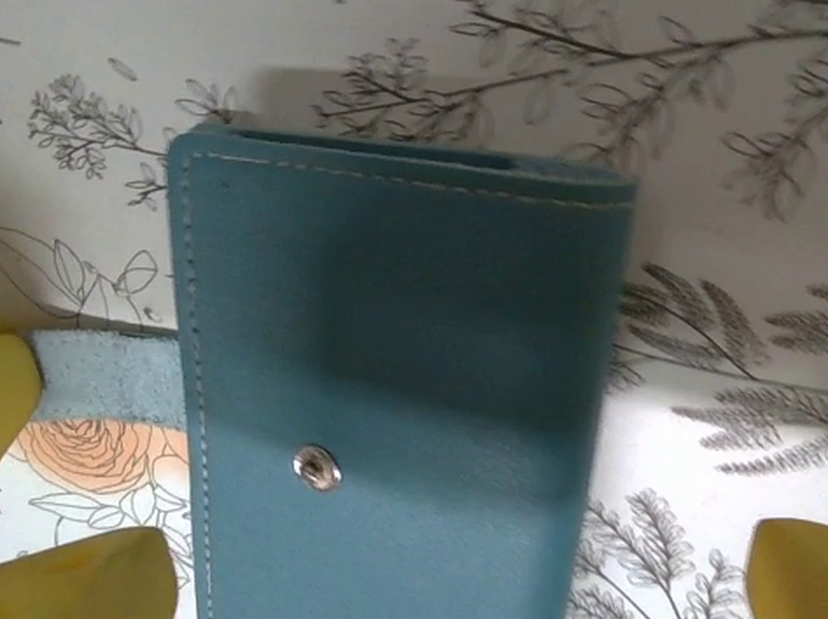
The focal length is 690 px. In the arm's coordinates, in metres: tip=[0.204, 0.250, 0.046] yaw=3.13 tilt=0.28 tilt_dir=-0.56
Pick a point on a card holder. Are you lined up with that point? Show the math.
Card holder: at (396, 308)
Going straight down, the gripper lands at: (481, 501)
Offset right in the image ≈ -0.012 m
Offset up in the image ≈ 0.031 m
Image right, in the arm's axes = (cos(yaw), sin(yaw)) = (cos(3.13), sin(3.13)) = (-1.000, 0.012)
Image up, in the arm's axes = (-sin(yaw), cos(yaw)) = (-0.012, -1.000)
Move = offset right × image right + offset up × image up = -0.012 × (-1.000, 0.012) + 0.031 × (-0.012, -1.000) = (0.012, -0.031) m
Goal = tip + move = (0.204, 0.250) + (0.012, -0.031) = (0.216, 0.219) m
Distance to move = √(0.012² + (-0.031)²) = 0.033 m
Lined up (within 0.02 m)? 0.033 ≥ 0.02, so no
